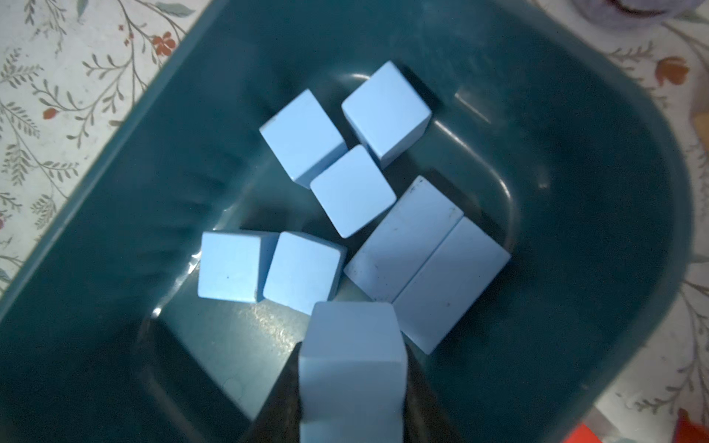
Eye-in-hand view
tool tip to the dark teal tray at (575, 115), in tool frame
I'd say 0.076m right, 0.079m up and 0.029m forward.
